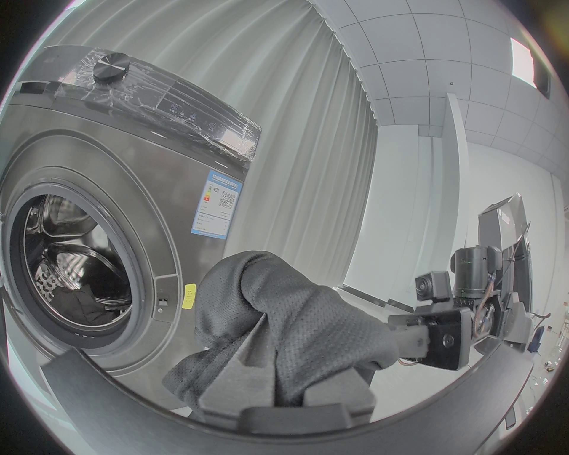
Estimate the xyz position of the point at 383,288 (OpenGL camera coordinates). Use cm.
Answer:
(141.6, -86.1, -186.1)

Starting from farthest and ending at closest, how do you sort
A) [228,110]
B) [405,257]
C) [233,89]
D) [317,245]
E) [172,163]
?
1. [405,257]
2. [317,245]
3. [233,89]
4. [228,110]
5. [172,163]

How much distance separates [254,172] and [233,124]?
1.785 feet

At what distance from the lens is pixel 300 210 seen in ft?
3.535

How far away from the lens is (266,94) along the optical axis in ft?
2.340

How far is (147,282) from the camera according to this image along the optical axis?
0.196m

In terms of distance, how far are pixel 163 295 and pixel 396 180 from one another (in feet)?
9.051

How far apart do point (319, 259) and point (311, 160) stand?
90.8cm

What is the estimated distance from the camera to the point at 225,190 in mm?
256

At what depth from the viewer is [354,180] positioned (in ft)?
5.453

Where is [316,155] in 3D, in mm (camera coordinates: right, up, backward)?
(245, 534, -1073)

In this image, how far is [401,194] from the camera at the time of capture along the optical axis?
192.6cm

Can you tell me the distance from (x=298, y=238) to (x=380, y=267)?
1596mm

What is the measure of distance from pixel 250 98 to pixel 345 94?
1.208 metres

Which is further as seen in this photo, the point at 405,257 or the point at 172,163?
the point at 405,257

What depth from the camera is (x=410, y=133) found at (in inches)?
72.49

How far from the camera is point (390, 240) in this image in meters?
1.943

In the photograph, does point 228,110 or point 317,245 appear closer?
point 228,110

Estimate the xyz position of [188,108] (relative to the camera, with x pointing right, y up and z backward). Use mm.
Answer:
(-146, 181, -174)

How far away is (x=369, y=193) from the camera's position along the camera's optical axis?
2235mm

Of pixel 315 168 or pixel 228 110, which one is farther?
pixel 315 168

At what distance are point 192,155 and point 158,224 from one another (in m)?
0.118

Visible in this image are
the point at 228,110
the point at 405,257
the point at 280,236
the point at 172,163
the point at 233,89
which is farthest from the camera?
the point at 405,257
